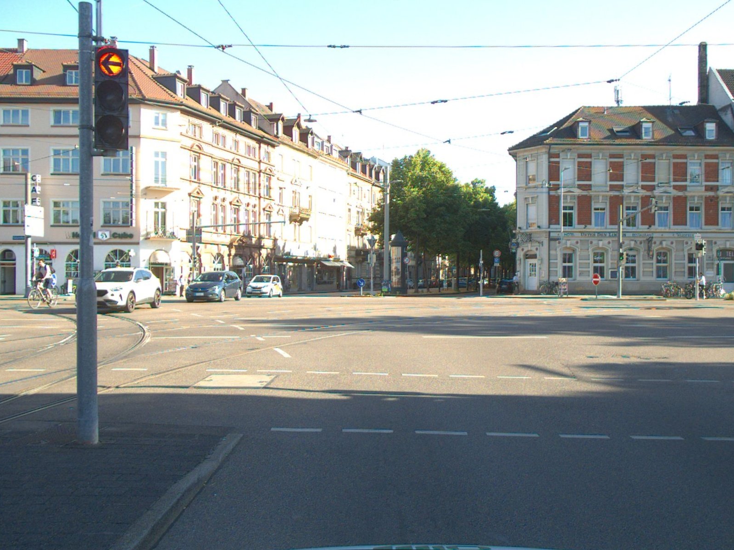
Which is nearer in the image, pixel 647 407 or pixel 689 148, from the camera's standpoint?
pixel 647 407

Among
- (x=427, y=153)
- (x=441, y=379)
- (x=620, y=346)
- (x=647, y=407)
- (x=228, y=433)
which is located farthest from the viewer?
(x=427, y=153)

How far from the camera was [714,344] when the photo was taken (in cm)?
1537

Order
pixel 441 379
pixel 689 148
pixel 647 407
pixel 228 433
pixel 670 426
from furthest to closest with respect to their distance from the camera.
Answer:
pixel 689 148
pixel 441 379
pixel 647 407
pixel 670 426
pixel 228 433

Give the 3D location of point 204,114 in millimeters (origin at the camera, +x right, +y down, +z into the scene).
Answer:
(-13436, -12727, 61912)

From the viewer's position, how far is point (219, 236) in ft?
217

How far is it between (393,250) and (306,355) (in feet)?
173

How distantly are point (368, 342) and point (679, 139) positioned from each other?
50.0m

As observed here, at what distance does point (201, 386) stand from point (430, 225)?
199 feet

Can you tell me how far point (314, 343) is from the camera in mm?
14753

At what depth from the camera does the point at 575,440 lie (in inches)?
269

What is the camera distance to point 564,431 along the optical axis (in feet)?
23.5

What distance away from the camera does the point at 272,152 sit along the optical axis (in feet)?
249

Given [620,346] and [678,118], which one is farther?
[678,118]

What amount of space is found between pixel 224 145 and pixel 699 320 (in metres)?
52.0

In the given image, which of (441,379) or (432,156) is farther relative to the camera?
(432,156)

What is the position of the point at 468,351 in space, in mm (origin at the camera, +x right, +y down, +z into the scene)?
(1912, 1365, 13864)

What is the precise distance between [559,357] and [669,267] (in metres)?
48.9

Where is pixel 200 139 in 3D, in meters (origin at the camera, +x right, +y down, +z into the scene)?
(-13.97, -10.86, 62.64)

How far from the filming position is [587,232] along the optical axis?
187 ft

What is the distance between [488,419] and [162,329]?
12.4 metres

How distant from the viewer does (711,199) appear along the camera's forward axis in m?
57.3

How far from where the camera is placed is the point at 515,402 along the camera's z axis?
8684mm
